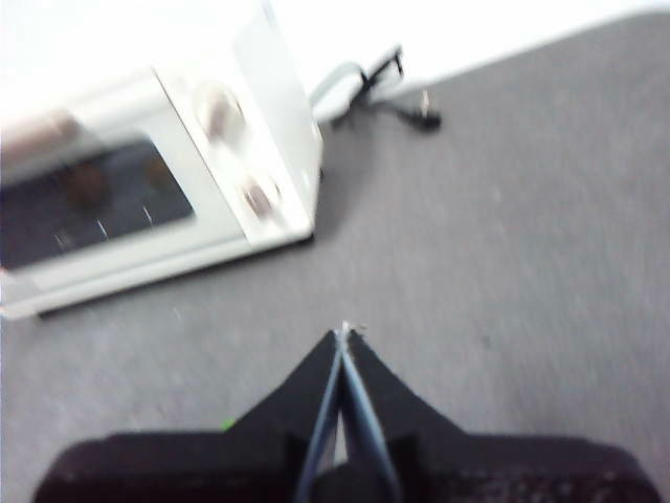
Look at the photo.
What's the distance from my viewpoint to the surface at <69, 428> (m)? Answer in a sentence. The surface at <69, 428> lies at roughly 0.374 m from the camera.
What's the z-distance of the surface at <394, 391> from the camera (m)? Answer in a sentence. Measured from the camera, the surface at <394, 391> is 0.093 m away.
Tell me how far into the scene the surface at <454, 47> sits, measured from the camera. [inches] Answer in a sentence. The distance from the camera to the surface at <454, 47> is 27.4 in.
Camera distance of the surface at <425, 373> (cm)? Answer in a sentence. The camera is separated from the surface at <425, 373> by 30.8 cm.
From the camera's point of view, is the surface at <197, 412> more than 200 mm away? yep
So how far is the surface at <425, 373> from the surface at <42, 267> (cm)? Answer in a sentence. The vector from the surface at <425, 373> to the surface at <42, 267> has a length of 39.9 cm.
